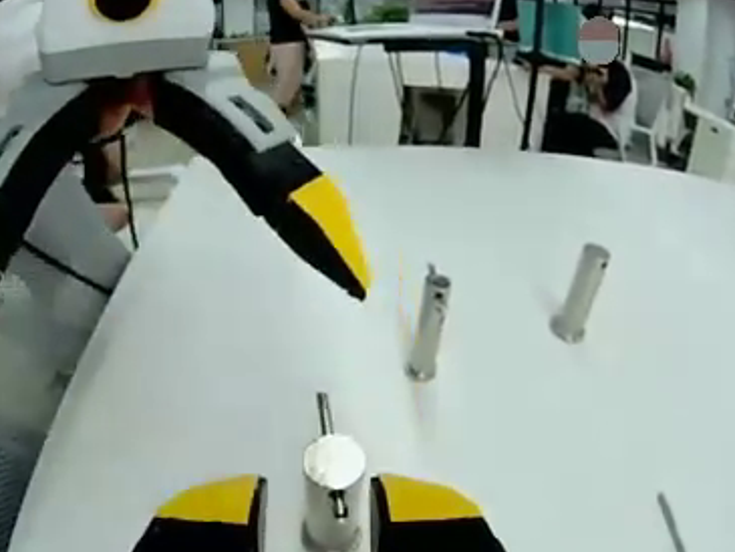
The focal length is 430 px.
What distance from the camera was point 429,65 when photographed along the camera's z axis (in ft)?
5.885

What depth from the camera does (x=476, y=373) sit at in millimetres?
242

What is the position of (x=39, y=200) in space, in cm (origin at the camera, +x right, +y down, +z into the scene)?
(-13.1, -3.3, 13.4)

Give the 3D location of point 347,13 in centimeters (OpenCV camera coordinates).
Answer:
(-12.1, -312.3, 439.8)

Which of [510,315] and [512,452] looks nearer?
[512,452]

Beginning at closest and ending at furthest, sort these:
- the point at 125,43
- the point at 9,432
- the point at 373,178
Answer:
the point at 125,43 → the point at 9,432 → the point at 373,178

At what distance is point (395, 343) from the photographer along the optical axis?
260 millimetres

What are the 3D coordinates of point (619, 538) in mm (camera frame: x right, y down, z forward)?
(128, 121, 150)

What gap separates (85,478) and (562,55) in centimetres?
200.4

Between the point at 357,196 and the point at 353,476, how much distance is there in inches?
14.06

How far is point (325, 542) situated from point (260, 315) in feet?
0.534

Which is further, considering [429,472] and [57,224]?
[57,224]

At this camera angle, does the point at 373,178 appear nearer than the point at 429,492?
No

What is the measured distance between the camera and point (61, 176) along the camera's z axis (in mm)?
269

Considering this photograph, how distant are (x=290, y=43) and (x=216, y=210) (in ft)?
11.013

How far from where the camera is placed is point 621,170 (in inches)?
24.57

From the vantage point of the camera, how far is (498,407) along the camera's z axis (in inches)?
8.68

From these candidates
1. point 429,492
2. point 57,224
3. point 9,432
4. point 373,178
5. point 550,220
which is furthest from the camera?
point 373,178

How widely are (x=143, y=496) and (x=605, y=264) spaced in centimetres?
28.5

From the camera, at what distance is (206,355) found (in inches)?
9.42

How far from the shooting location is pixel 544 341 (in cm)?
26.8

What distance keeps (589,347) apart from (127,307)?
12.83 inches

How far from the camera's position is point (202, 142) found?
17.4 cm
